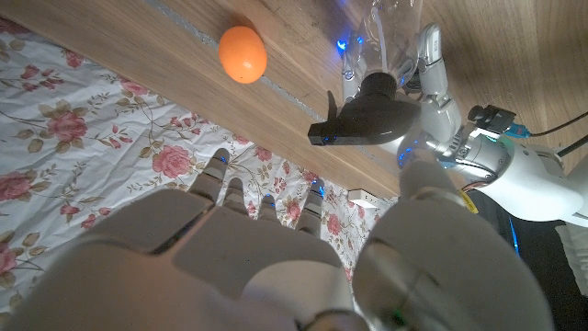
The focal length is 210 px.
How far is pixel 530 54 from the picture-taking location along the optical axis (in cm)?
30.1

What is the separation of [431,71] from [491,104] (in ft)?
1.019

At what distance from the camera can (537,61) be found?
30.7cm

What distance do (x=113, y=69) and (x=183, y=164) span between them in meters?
0.235

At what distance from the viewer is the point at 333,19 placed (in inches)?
11.66

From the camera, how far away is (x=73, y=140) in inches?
16.24

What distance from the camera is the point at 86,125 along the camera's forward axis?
1.409 feet

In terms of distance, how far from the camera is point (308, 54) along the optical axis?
0.353 meters

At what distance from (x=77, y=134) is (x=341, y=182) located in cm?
77.7

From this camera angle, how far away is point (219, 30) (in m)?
0.337

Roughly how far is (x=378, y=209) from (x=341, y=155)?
1.551 ft

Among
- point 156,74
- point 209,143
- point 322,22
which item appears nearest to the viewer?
point 322,22

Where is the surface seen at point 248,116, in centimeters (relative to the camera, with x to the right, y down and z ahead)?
(-12.9, -13.8, 54.2)

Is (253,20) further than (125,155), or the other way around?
(125,155)

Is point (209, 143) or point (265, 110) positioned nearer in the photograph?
point (265, 110)

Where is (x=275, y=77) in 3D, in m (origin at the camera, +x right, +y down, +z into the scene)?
(-0.045, -0.175, 0.409)

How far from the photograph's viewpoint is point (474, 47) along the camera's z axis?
0.302 metres
